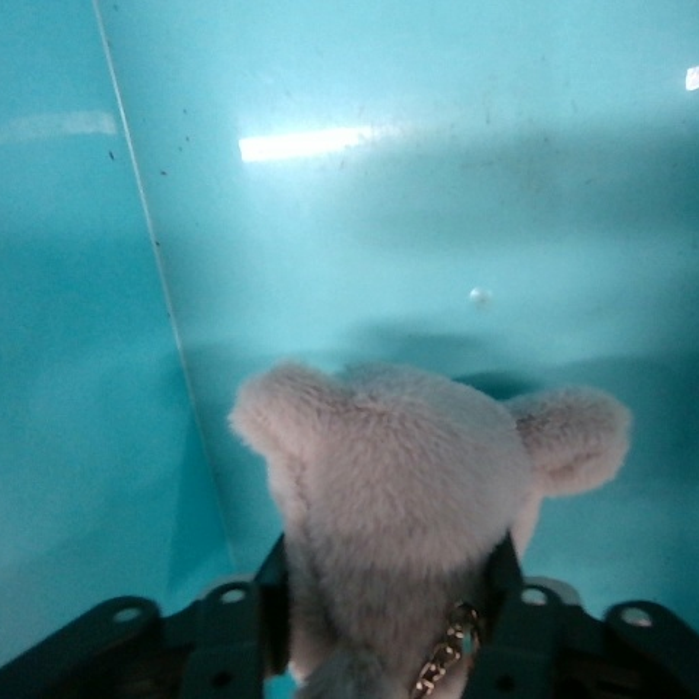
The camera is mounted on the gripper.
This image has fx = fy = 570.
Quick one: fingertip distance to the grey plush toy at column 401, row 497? About 39 millimeters.
